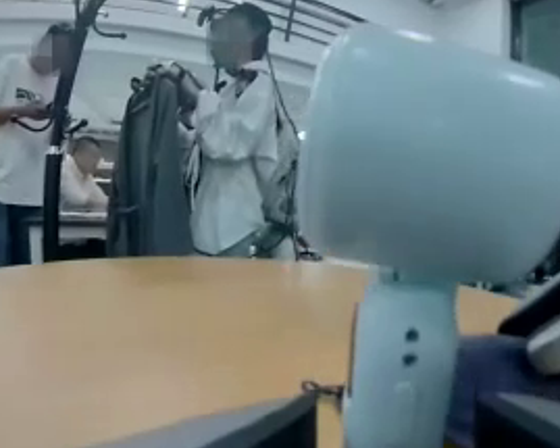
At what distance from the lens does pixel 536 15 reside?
290.5cm

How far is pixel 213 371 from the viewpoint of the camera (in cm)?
23.8

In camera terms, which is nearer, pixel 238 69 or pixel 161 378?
pixel 161 378

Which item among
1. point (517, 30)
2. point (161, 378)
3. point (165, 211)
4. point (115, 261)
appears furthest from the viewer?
point (517, 30)

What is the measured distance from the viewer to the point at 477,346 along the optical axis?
15.2cm

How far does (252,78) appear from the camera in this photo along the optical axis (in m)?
1.045

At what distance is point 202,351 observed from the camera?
275 mm

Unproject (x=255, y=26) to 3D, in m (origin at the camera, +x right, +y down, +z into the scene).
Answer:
(-0.127, -0.725, 1.104)

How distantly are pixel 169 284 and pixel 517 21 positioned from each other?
5256mm

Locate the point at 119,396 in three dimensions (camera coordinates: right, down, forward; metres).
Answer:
(-0.114, 0.111, 0.198)

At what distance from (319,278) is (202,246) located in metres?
0.551

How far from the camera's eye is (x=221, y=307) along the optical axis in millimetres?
398

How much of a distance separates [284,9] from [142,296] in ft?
13.489

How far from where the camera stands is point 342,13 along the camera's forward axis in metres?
3.636

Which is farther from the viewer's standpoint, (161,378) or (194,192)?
(194,192)

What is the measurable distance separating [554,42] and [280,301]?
472.4 centimetres

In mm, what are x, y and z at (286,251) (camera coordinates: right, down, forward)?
(19, 91, 1082)

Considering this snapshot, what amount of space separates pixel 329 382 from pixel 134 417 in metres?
0.135

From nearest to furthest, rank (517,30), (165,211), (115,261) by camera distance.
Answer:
(115,261) → (165,211) → (517,30)

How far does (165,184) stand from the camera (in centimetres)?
91.8

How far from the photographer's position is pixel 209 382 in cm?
22.3

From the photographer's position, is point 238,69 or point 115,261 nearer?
point 115,261

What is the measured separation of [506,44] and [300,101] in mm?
2926
